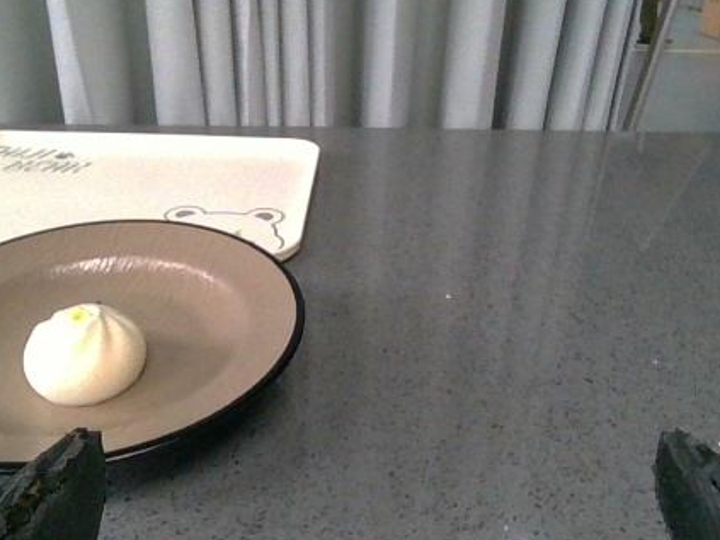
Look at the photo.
[request] Which is closer to where the photo was taken from, point (438, 106) or point (356, 503)?
[reply] Point (356, 503)
[request] Is point (320, 14) nearer to the point the photo was taken from than point (22, 438)? Answer yes or no.
[reply] No
[request] How far away from the viewer does point (496, 55) sit?
[reply] Roughly 77.4 centimetres
[request] how far is it point (496, 55) to point (22, 438)
[reply] Roughly 65.8 centimetres
[request] What's the depth of point (293, 99) in this frame?
[reply] Roughly 78.4 centimetres
[request] Give me the range from the camera to point (697, 314).
[reply] Roughly 45.7 centimetres
[request] What's the as-the-crow-flies distance from point (320, 14) to point (293, 99)?
[reply] Roughly 9.9 centimetres
